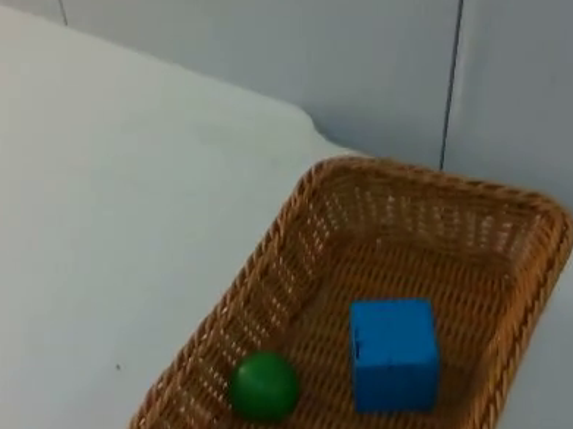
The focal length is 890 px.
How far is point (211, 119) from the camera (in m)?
0.783
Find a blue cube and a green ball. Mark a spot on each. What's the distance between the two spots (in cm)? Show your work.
Blue cube: pixel (393, 341), depth ≈ 53.1 cm
Green ball: pixel (264, 381), depth ≈ 54.0 cm
Difference across the image ≈ 8.1 cm
Depth difference = 54.0 − 53.1 = 0.9 cm
Total distance = √(difference across the image² + depth difference²) = √(8.1² + 0.9²) = 8.1 cm
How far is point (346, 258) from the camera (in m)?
0.654
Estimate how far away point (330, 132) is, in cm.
79.0
